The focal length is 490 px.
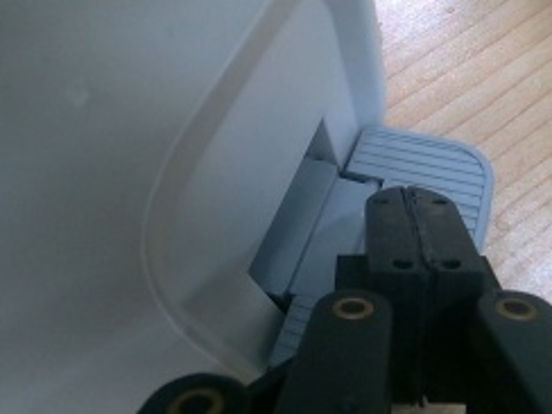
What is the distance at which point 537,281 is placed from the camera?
0.364 ft

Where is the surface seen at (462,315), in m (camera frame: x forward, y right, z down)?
(0.073, 0.029, 0.017)

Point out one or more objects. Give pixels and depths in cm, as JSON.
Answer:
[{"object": "grey ribbed pedal", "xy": [442, 166], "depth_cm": 11.5}]

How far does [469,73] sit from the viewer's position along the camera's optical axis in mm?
148

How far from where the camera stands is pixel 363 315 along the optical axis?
0.067 metres

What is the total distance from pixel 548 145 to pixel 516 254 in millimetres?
35

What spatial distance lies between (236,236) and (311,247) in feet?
0.057

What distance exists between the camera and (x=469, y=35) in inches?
6.14

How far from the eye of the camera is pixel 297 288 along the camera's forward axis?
9.8 centimetres

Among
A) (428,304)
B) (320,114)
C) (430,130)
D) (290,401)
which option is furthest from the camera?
(430,130)

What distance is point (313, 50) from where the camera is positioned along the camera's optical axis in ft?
0.317

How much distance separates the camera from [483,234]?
0.110m

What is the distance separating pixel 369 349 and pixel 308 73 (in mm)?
59

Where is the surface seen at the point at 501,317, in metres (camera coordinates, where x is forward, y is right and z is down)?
(0.063, 0.030, 0.015)

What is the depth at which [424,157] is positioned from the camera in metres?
0.117

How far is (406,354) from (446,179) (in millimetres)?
53

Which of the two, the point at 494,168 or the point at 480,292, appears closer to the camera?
the point at 480,292

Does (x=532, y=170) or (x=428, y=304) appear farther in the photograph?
(x=532, y=170)
